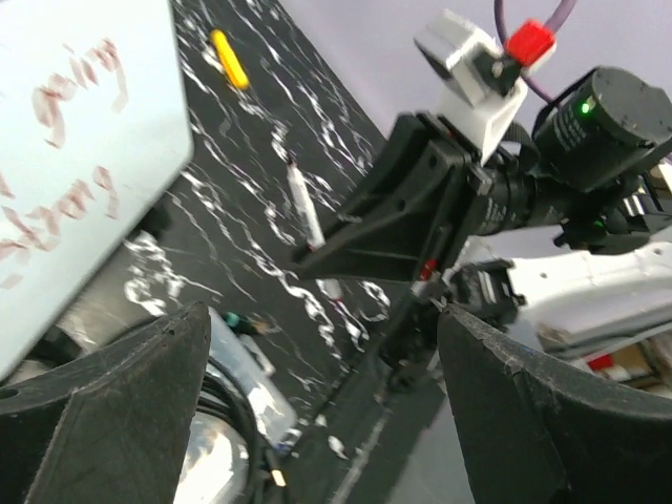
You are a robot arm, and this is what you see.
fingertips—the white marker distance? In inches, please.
5.7
